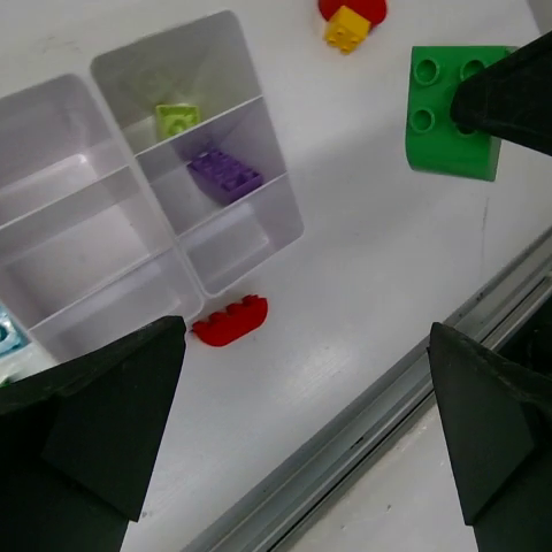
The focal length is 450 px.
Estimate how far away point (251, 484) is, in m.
0.394
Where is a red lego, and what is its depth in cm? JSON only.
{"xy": [228, 324], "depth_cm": 35.7}
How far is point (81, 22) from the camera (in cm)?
34.3
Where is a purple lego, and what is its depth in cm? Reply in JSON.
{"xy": [221, 175], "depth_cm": 34.5}
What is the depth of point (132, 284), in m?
0.350
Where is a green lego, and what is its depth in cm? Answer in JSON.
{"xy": [443, 148], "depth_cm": 16.4}
